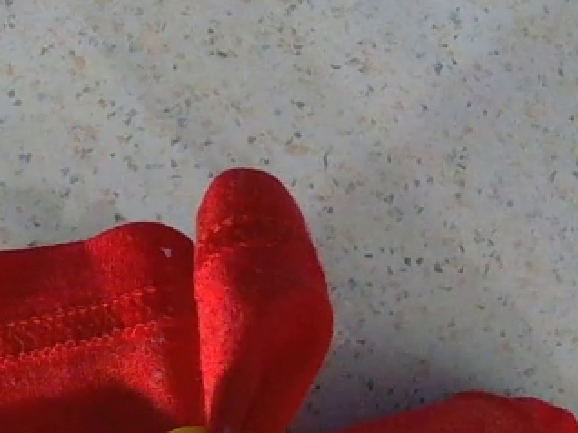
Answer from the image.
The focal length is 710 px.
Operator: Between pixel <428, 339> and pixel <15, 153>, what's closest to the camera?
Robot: Pixel <15, 153> is nearer the lens.
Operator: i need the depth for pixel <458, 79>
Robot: Close to 25.6 cm.
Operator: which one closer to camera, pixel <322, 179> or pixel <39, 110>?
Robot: pixel <39, 110>
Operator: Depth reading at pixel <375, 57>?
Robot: Approximately 24.4 cm.
